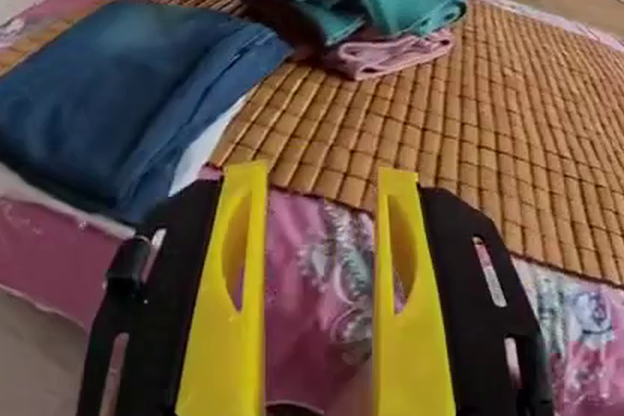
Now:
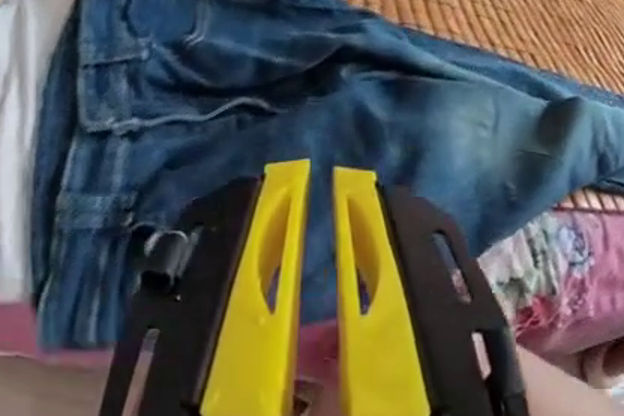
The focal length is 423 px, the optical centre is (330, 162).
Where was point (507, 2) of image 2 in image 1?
[579, 96]
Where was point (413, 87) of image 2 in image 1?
moved
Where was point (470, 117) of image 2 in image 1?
moved
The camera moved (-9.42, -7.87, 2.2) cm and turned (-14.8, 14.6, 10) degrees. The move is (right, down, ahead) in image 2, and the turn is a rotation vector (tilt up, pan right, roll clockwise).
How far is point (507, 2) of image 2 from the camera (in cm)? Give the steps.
Match in image 1: (579, 96)
Lens distortion: too large to triangulate
Depth ≈ 71.8 cm
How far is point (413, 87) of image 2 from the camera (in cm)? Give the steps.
Match in image 1: it moved, so can't triangulate
Depth ≈ 42.1 cm
